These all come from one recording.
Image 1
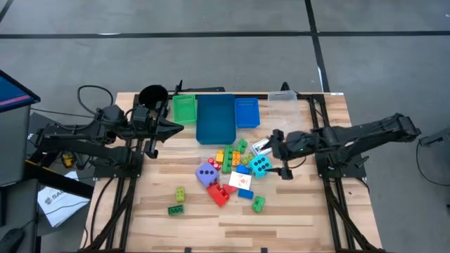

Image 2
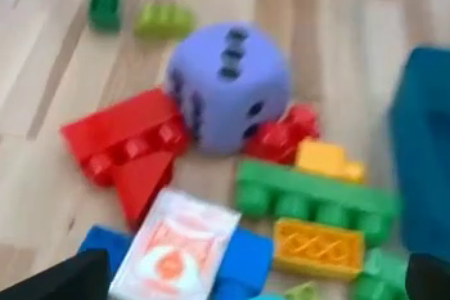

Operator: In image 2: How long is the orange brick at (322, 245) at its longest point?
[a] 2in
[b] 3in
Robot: b
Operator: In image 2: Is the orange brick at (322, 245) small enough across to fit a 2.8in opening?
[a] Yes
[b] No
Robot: a
